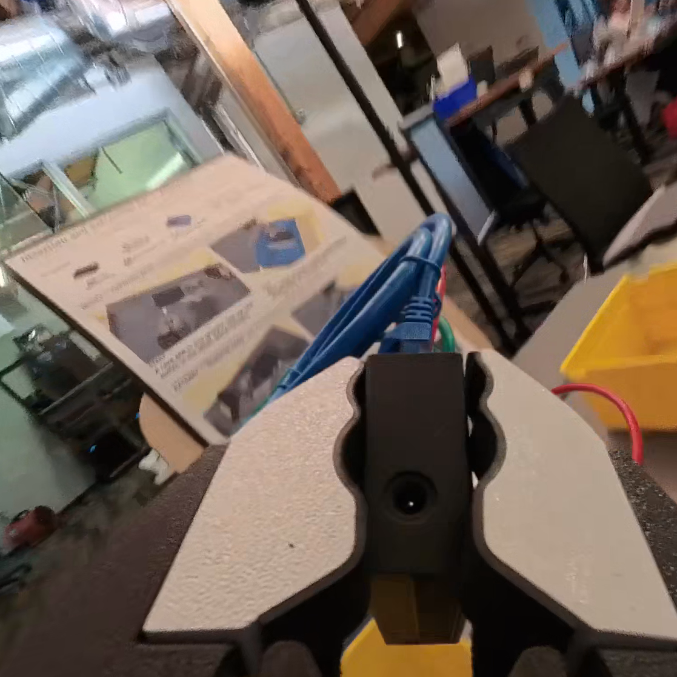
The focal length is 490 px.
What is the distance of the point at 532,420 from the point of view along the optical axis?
0.094 m

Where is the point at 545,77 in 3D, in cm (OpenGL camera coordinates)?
(123.1, 148.4, -284.2)

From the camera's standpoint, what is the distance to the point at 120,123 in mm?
4089

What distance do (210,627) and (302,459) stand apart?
3.3 cm

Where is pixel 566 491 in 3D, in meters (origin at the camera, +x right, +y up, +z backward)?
(0.040, -0.027, -0.076)

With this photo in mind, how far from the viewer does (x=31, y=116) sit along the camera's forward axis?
11.187 feet

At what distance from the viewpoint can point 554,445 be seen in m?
0.087

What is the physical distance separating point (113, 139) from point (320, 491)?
14.761 feet

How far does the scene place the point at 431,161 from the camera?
1.076m

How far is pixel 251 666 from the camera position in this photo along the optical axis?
0.061 m

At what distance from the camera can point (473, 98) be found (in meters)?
2.447

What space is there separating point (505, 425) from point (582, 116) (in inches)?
71.91

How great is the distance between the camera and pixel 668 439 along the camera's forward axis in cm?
45.8

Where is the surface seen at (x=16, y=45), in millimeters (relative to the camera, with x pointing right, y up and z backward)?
(-1660, 1525, -3173)

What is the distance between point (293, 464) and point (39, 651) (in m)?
0.042

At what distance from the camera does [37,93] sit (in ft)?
11.121
